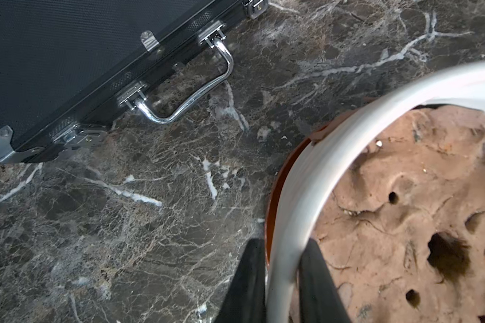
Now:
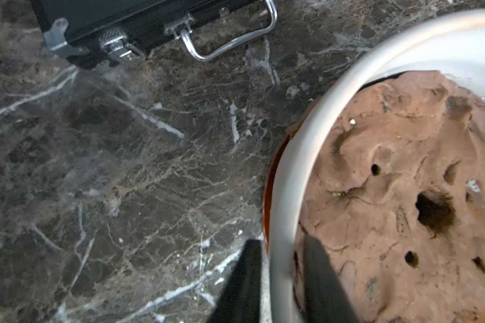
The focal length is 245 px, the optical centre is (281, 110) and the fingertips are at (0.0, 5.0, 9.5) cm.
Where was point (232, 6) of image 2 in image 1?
[185, 58]
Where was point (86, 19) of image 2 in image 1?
[30, 121]
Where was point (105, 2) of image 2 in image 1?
[46, 98]
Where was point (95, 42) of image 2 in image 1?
[46, 139]
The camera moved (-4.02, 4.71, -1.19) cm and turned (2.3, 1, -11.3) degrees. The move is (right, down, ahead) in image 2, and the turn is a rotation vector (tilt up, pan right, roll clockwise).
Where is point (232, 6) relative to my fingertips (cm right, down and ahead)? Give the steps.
In image 1: (185, 58)
Lens distortion: small, but non-square pixels can throw off triangulation
Estimated depth ≈ 26.7 cm
Right of the camera ≈ -5.3 cm
Down from the camera ≈ -10.6 cm
From the fingertips = (right, down, depth) - fingertips = (-5.3, -10.6, 26.7) - (0.0, 5.0, 9.5) = (-5.3, -15.6, 17.2) cm
Is that point where the fingertips would close? no
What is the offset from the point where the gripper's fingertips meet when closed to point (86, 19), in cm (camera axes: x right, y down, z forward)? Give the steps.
In image 1: (30, 121)
Lens distortion: small
Without the rotation = (30, 121) rotated by (-2.3, -1, 11.3) degrees = (23, 80)
Shift in x = 23 - 86 = -63 px
Pixels from centre = 23 - 281 = -258 px
Depth = (focal length * move right - pixels from centre * move ahead) / shift = (245 * (-4.02) - (-258) * (-1.19)) / (-63) = (-984.9 - 307.02) / (-63) = -1291.92 / (-63) = 20.5 cm
Right of the camera ≈ -16.3 cm
Down from the camera ≈ -7.2 cm
From the fingertips = (right, down, depth) - fingertips = (-16.3, -7.2, 20.5) - (0.0, 5.0, 9.5) = (-16.3, -12.2, 11.0) cm
Is that point where the fingertips would close? no
